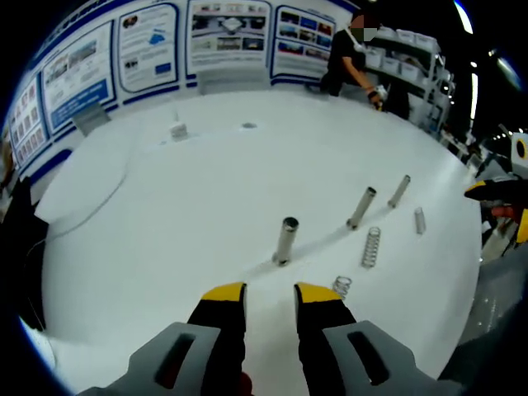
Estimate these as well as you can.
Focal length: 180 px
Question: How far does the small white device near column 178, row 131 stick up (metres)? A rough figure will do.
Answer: ~0.04 m.

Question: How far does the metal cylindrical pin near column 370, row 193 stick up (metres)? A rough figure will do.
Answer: ~0.06 m.

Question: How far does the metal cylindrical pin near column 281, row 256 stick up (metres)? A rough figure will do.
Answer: ~0.06 m.

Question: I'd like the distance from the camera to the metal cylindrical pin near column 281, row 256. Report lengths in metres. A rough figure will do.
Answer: ~0.15 m.

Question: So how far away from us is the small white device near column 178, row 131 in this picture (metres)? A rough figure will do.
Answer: ~0.31 m.

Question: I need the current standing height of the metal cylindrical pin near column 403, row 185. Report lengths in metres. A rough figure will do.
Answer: ~0.05 m.

